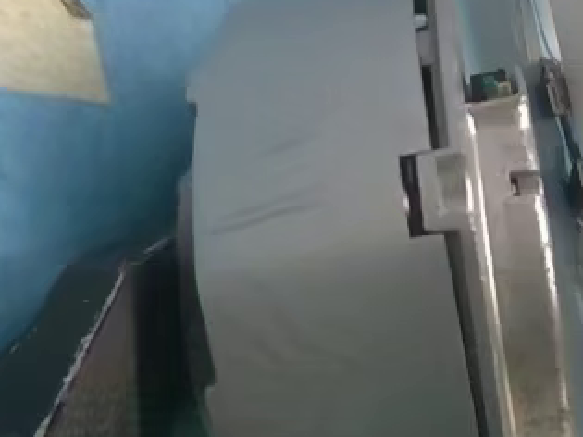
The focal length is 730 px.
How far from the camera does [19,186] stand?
0.293 feet

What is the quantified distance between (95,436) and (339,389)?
24 millimetres

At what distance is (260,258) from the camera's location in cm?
7.2

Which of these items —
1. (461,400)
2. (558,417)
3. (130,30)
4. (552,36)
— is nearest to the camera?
(461,400)

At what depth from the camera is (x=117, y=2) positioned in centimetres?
11.3

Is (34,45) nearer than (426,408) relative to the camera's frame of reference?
No

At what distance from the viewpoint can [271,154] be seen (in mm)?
77

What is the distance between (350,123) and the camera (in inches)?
3.05

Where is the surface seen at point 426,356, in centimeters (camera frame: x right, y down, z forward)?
(1.3, 1.4, 7.2)

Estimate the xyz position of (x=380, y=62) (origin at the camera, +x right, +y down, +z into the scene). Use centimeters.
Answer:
(1.0, -1.8, 8.2)

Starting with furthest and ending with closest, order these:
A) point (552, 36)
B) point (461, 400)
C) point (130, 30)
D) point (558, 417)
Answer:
1. point (552, 36)
2. point (130, 30)
3. point (558, 417)
4. point (461, 400)

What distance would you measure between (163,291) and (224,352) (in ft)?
0.064

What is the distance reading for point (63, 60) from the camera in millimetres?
100

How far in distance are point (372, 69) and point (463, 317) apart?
1.17 inches

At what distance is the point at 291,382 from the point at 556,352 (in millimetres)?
38

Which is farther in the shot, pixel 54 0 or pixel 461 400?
pixel 54 0

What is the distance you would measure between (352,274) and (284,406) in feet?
0.053

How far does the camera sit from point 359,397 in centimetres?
7.4

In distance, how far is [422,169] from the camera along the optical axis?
2.82 inches

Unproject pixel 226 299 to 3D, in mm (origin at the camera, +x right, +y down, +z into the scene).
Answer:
(-6, 8, 73)

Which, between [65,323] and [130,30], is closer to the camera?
[65,323]

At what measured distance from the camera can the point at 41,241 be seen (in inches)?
3.57
